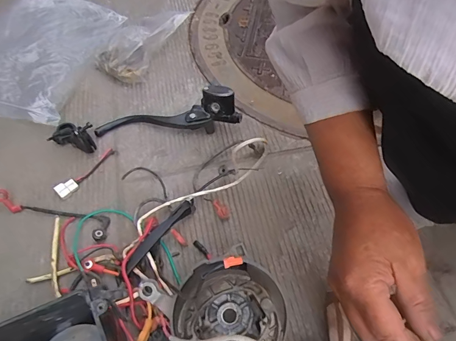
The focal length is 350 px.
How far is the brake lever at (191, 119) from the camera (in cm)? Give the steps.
Endpoints: (48, 140), (234, 92)
True size ≈ 30.3 cm
Apparent size = √((234 − 48)² + (140 − 92)²) = 192 px
Distance = focal length × true size ÷ apparent size = 350 × 30.3 ÷ 192 = 55.2 cm
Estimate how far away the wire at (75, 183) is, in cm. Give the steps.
Endpoints: (55, 193), (115, 152)
True size ≈ 11.0 cm
Apparent size = √((115 − 55)² + (193 − 152)²) = 73 px
Distance = focal length × true size ÷ apparent size = 350 × 11.0 ÷ 73 = 52.7 cm
